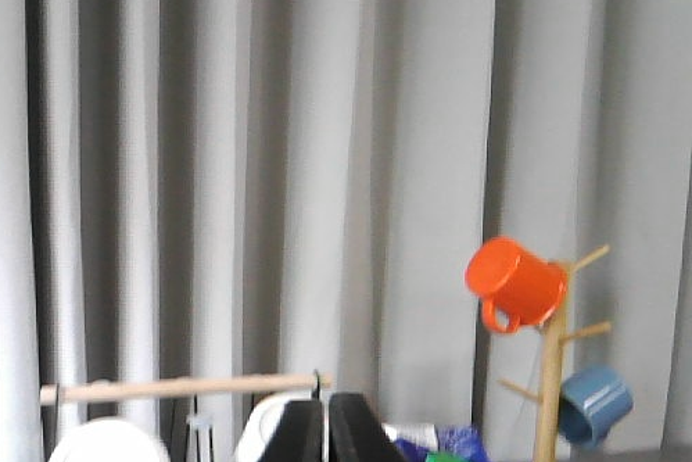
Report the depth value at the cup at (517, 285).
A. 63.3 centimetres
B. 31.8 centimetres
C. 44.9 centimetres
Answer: A
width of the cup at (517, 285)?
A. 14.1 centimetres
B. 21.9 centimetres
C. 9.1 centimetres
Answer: C
